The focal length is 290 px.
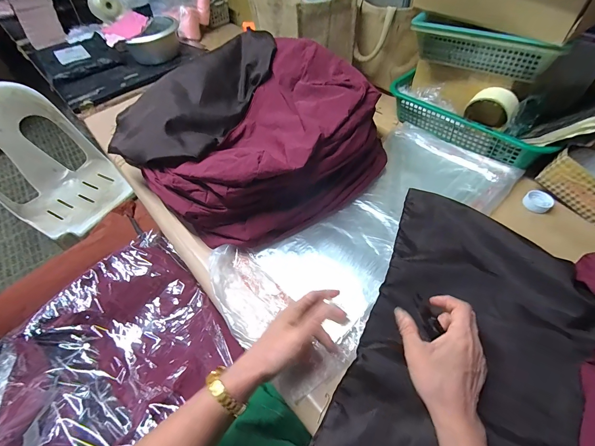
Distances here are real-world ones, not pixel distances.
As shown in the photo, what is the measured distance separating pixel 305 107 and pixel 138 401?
0.54 meters

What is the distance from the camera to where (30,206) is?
120.5 centimetres

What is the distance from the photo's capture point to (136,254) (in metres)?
0.59

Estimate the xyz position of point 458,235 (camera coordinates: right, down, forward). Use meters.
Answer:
(0.260, 0.021, 0.462)

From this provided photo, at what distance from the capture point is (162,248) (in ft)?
2.08

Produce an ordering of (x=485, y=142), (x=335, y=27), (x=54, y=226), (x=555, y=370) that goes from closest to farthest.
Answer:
(x=555, y=370) → (x=485, y=142) → (x=335, y=27) → (x=54, y=226)

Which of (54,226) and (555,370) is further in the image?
(54,226)

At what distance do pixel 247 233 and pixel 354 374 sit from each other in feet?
0.82

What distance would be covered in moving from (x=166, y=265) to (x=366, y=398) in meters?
0.46

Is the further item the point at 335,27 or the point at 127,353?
the point at 335,27

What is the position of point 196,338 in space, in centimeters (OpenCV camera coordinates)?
(-18.8, 21.7, 53.3)

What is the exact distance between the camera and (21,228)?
5.601 ft

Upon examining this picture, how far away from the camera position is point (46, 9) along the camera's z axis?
1240mm

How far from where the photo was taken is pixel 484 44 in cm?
49.9

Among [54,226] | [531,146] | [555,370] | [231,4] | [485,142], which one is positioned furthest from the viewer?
[231,4]

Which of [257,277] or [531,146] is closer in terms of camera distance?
[257,277]

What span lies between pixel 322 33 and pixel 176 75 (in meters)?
0.34

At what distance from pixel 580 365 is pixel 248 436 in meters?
0.43

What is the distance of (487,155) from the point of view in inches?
23.11

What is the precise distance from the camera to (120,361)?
50.1 cm

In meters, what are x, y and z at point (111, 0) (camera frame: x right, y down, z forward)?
(-0.793, -0.950, 1.222)

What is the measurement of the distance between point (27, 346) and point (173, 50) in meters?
1.08

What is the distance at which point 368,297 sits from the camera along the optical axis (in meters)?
0.43
